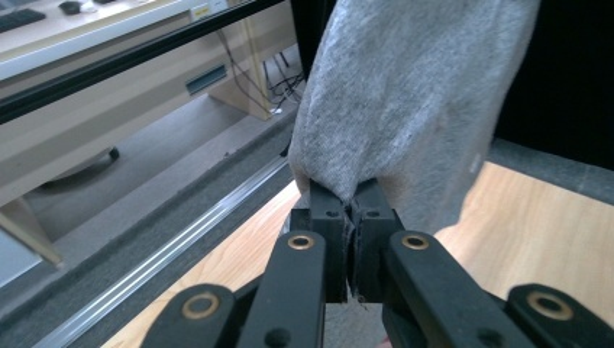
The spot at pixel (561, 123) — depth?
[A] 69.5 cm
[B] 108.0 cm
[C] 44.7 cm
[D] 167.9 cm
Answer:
[B]
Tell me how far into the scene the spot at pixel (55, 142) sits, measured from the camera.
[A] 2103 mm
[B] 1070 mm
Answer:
[B]
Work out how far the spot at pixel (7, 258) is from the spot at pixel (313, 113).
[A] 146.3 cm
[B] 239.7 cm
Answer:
[A]
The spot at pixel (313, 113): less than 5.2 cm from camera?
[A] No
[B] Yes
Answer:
[A]
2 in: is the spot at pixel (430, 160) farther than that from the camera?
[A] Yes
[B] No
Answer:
[A]
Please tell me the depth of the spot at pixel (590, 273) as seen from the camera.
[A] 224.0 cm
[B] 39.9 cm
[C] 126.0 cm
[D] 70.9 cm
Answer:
[B]
